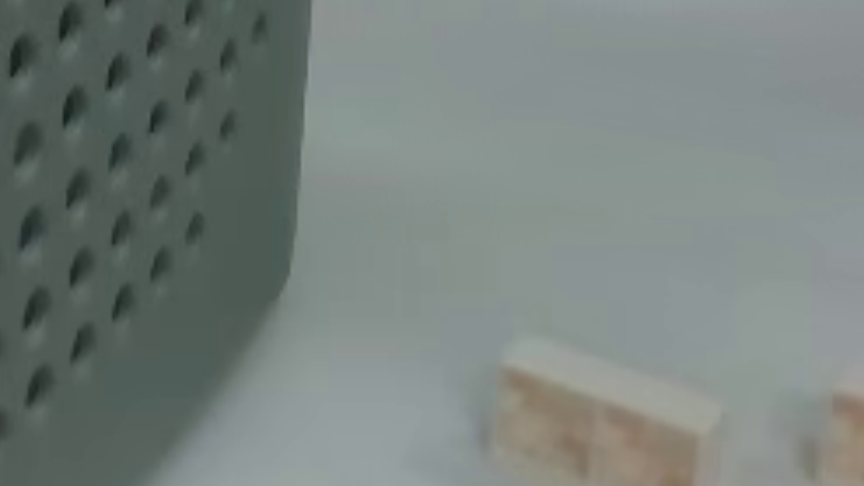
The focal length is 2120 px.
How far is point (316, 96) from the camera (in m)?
0.404
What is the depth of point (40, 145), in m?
0.228
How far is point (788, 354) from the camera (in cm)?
32.7
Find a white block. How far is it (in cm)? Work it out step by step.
Location: (582, 417)
Opposite edges: (500, 394), (716, 466)
Size in pixels = sqrt((716 - 500)**2 + (466 - 394)**2) = 228 px
Physical size ~ 3.1 cm
Depth = focal length * physical size / size in pixels = 2120 * 3.1 / 228 = 28.8 cm
